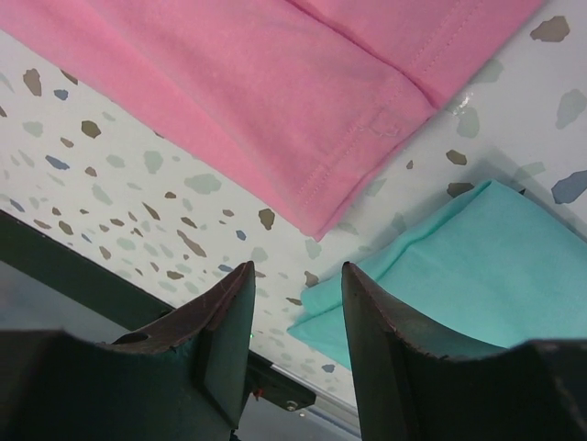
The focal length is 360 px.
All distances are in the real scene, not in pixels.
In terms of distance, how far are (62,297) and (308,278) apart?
350 mm

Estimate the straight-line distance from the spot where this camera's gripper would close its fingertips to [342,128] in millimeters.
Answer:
70

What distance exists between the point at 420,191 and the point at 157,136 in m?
0.15

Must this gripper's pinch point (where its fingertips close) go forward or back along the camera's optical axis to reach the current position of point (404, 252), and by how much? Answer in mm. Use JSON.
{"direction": "forward", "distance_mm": 47}

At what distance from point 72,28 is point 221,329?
18.4 centimetres

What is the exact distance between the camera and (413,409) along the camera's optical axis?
0.06 metres

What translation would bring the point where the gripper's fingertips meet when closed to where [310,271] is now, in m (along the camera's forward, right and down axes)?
(0.112, 0.008, 0.015)

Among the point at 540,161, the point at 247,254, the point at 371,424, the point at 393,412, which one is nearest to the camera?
the point at 393,412

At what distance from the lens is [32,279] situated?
17.07 inches

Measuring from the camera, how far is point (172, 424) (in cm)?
6.2

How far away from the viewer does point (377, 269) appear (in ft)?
0.69

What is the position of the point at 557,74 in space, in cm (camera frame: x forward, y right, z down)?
(13.2, 9.5, -5.6)

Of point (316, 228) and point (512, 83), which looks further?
point (316, 228)

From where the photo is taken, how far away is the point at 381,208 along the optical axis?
20.1 centimetres

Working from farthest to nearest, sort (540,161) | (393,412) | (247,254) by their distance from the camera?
(247,254) > (540,161) > (393,412)

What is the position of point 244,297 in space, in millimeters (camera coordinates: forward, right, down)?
(120, -19, 24)

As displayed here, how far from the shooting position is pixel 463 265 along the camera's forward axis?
0.19 m

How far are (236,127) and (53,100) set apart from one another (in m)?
0.12

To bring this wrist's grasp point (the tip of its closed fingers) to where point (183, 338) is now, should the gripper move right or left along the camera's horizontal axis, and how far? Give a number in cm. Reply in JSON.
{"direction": "left", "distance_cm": 2.2}

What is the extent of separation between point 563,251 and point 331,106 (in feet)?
0.41

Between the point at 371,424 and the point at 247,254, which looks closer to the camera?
the point at 371,424

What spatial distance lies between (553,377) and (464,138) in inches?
5.77

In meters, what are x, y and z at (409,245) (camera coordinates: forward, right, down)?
(0.193, 0.058, 0.010)

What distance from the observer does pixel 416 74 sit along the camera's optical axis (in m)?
0.15

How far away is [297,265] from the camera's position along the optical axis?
0.853 feet

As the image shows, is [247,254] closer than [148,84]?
No

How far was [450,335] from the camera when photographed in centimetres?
7.3
